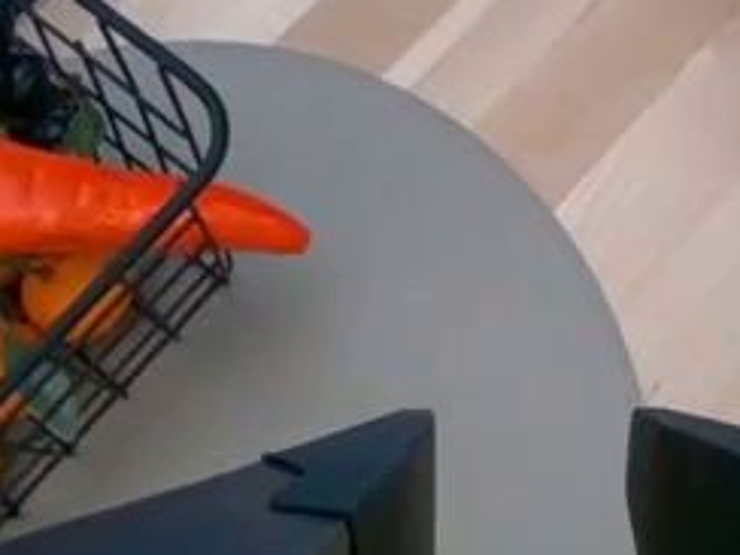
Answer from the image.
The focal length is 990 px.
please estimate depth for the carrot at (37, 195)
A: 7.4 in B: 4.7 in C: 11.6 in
C
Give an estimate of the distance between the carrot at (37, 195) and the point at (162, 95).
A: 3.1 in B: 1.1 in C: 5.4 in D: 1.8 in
C
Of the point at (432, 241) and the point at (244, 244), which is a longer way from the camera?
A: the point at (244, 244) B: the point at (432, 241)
B
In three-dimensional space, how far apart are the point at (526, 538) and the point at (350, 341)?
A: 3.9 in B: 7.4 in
A
